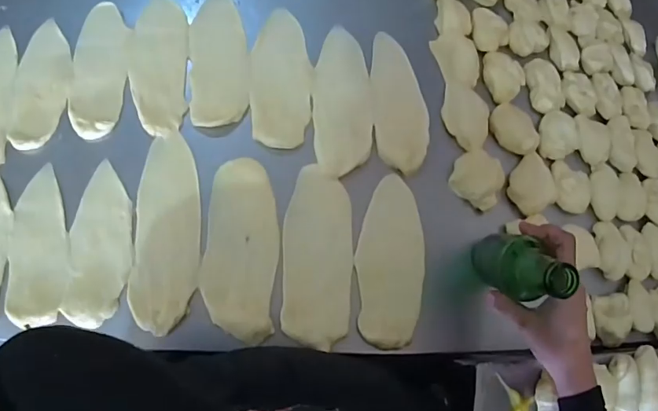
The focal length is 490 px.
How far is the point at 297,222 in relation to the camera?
0.520 meters

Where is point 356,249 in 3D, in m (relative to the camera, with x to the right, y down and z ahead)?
(0.030, 0.046, 0.525)

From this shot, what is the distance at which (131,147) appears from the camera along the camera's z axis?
1.672 ft

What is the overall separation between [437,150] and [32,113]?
48.3cm

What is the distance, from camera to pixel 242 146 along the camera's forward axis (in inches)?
20.88

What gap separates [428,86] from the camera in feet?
1.923

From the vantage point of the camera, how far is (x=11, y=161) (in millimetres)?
482

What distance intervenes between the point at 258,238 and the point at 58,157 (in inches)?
9.87

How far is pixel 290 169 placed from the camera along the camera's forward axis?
1.751 ft

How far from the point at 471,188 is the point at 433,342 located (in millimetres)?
178

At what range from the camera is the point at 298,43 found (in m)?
0.571

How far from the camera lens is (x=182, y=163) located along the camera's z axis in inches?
20.33

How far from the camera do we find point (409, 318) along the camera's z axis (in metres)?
0.510

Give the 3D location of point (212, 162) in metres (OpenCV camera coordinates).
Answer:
(-0.126, -0.049, 0.521)

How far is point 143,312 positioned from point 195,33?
0.341 metres

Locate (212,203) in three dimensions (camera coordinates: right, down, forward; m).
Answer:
(-0.124, -0.003, 0.511)

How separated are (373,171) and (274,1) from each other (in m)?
0.254
